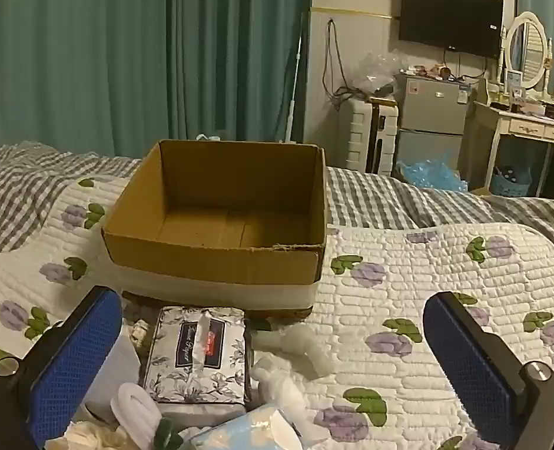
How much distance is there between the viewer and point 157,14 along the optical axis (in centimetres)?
182.6

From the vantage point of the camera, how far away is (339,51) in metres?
2.05

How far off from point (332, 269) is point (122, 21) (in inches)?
65.88

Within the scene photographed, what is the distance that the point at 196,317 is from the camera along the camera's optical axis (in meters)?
0.32

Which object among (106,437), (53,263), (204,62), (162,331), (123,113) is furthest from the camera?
(204,62)

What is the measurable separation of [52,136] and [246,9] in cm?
150.0

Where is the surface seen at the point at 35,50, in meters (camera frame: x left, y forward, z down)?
(0.835, 0.932, -0.570)

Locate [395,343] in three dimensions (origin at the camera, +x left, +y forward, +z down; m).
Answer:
(-0.124, 0.355, 0.127)

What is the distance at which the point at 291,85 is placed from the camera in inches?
87.15

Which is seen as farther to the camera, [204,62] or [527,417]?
[204,62]

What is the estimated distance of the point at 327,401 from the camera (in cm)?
29.8

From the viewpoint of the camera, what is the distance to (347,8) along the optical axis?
1928mm

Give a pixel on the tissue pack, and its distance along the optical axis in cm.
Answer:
(195,358), 27.7 cm

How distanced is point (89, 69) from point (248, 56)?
1.12 m

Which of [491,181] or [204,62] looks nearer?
[491,181]

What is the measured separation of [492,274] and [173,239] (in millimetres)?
426

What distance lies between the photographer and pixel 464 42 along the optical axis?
1.88 meters

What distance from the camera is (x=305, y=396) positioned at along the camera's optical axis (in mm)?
302
